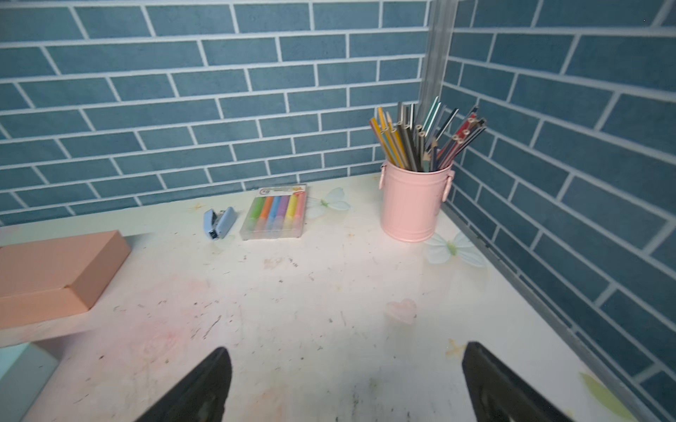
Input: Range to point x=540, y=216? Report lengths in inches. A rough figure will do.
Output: 13 inches
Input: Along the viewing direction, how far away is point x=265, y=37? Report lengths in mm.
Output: 415 millimeters
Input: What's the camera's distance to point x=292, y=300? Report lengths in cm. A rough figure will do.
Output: 31 centimeters
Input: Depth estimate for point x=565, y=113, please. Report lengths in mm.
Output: 284 millimeters
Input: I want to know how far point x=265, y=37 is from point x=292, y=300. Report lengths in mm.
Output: 416 millimeters
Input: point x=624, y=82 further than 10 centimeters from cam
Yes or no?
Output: yes
